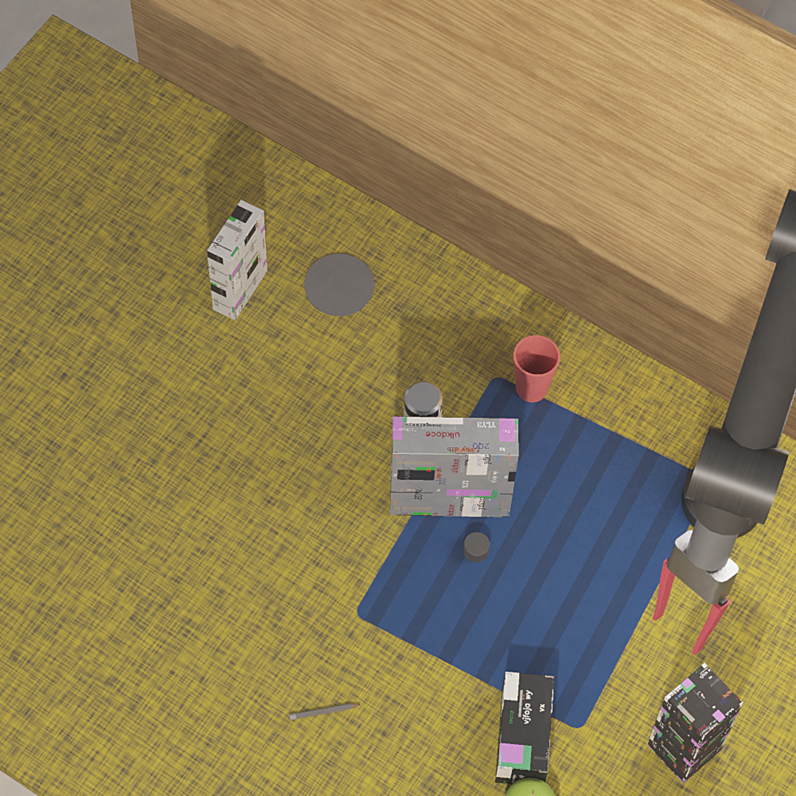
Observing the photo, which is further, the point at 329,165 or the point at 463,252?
the point at 329,165

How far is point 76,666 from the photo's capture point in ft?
10.427

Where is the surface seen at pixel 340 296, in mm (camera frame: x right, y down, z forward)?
(-86, -151, 3442)

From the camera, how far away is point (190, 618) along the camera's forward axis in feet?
10.541

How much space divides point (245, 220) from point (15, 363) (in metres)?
0.407

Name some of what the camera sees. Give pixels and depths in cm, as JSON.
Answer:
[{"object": "box", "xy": [694, 723], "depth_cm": 295.0}]

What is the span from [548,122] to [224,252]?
54.2cm

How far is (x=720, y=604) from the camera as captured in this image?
2.823 m

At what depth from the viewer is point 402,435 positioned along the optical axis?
3.116m

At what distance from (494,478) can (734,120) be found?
0.590m

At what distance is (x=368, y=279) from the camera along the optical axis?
136.05 inches

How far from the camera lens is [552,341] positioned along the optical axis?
3.304m

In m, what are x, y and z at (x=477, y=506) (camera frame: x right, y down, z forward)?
(0.112, 0.153, 3.258)

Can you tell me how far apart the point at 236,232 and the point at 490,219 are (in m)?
0.629

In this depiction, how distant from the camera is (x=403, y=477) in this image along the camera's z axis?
3172mm

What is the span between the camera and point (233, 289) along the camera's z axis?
3.345m
